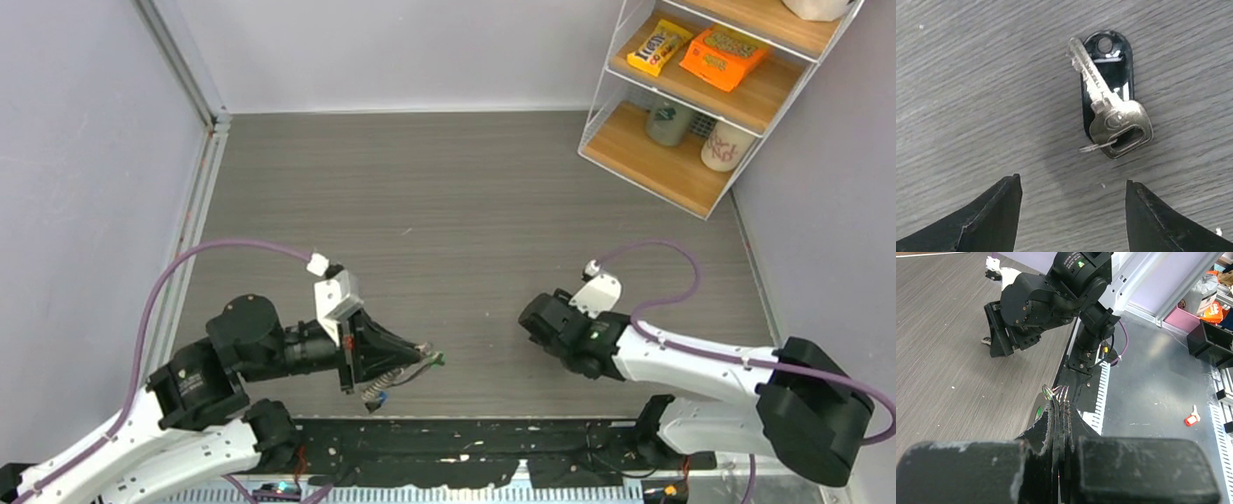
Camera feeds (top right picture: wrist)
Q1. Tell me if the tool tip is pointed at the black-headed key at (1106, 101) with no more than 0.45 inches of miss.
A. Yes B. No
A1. B

